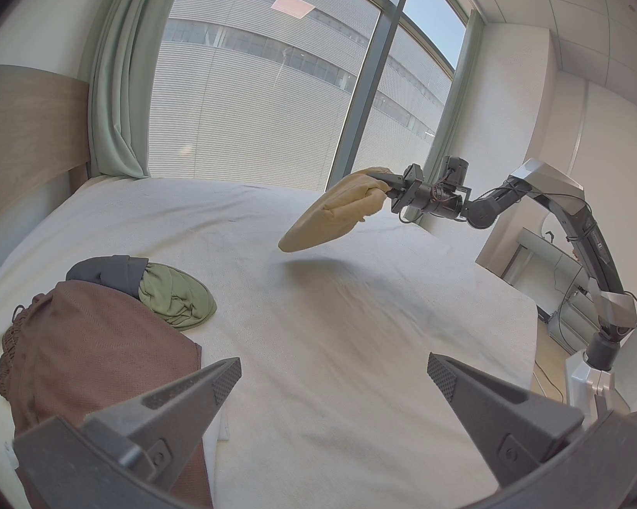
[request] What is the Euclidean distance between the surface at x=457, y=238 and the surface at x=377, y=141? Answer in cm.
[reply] 122.9 centimeters
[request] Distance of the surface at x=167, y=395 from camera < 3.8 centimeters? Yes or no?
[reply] no
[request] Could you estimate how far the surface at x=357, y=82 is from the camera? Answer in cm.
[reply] 120.1 centimeters
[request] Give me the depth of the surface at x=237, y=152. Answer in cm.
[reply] 110.8 centimeters
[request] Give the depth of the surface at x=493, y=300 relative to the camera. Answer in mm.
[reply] 590 millimeters
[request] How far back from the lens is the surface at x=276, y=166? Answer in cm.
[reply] 127.9 centimeters
